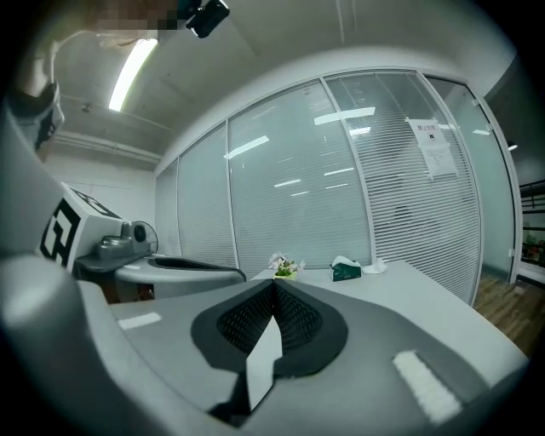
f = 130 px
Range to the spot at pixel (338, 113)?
It's 78.0 centimetres away.

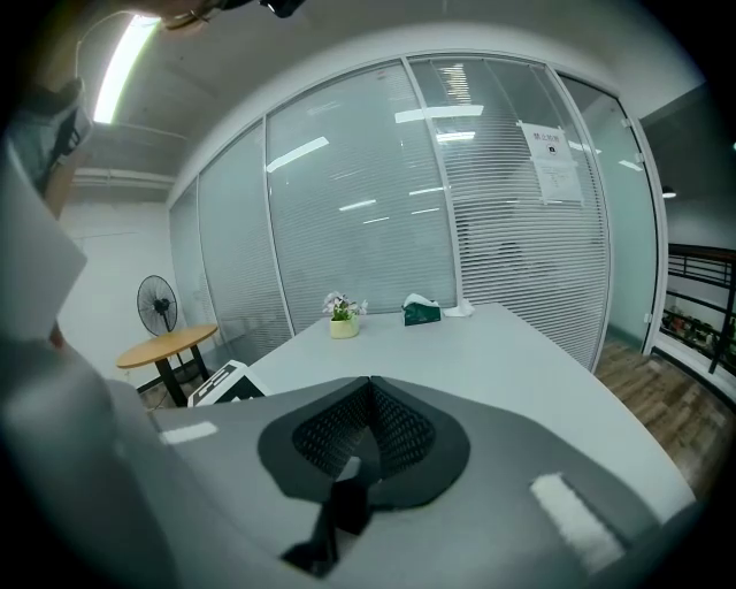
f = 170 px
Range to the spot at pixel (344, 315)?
It's 68.8 centimetres away.

